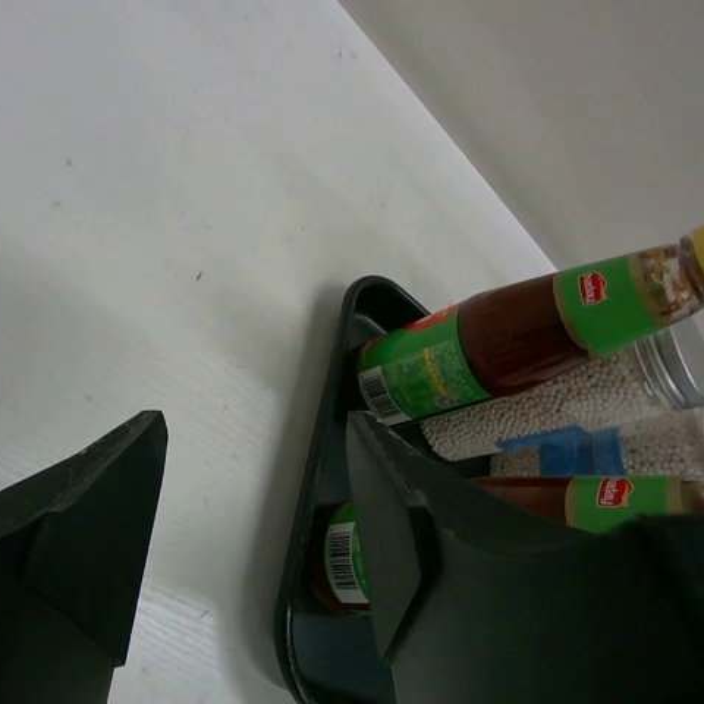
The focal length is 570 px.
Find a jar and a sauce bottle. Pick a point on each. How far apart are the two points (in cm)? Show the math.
Jar: at (662, 374), depth ≈ 26.7 cm
Sauce bottle: at (515, 336), depth ≈ 25.3 cm
Offset in the image plane ≈ 7.8 cm
Depth offset = 26.7 - 25.3 = 1.4 cm
Straight-line distance = √(offset in the image plane² + depth offset²) = √(7.8² + 1.4²) = 7.9 cm
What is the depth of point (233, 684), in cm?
23.2
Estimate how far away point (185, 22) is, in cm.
34.7
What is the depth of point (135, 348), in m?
0.253
